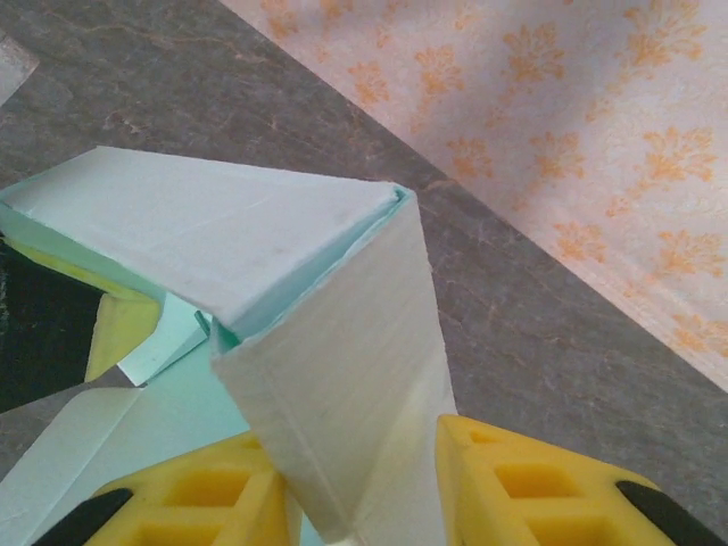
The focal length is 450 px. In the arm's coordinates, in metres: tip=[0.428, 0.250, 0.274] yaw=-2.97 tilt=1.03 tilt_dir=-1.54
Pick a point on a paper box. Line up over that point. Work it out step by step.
Paper box: at (304, 266)
Spot straight below the gripper: (370, 436)
Offset right in the image ≈ -0.019 m
Offset up in the image ≈ 0.020 m
Image right, in the arm's axes = (cos(yaw), sin(yaw)) = (cos(-2.97), sin(-2.97)) = (-0.985, -0.171)
Image up, in the arm's axes = (-sin(yaw), cos(yaw)) = (0.171, -0.985)
Move = offset right * image right + offset up * image up = -0.019 * (-0.985, -0.171) + 0.020 * (0.171, -0.985) = (0.022, -0.016) m
New position = tip + move = (0.428, 0.250) + (0.022, -0.016) = (0.450, 0.234) m
Length of the move = sqrt(0.022^2 + (-0.016)^2) = 0.027 m
Lined up before the move (within 0.02 m)? 0.027 >= 0.02, so no
